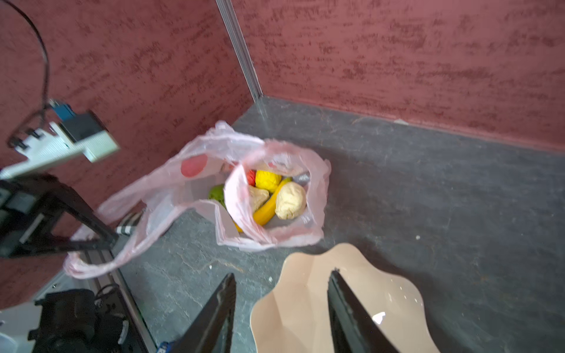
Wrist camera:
Is the spot at pixel (449, 223) more remote from the camera than the spot at pixel (195, 227)?
Answer: no
Which of the spot at pixel (129, 95) and the spot at pixel (289, 112) is the camera farther from?
Answer: the spot at pixel (289, 112)
From the spot at pixel (195, 227), how far is the spot at pixel (129, 95), in centimetres?
Answer: about 38.8 cm
Kindly provide the distance between the spot at pixel (74, 25) and the spot at pixel (322, 276). Use centimetres.
Answer: about 71.6 cm
Any idea how far the spot at pixel (449, 223) is from the spot at pixel (358, 257), in centimetres?
Answer: about 19.6 cm
Does the spot at pixel (322, 276) appear closer to the camera than the spot at pixel (74, 25) in this picture?
Answer: yes
is the spot at pixel (358, 257) further away than 60 cm from cam
Answer: no
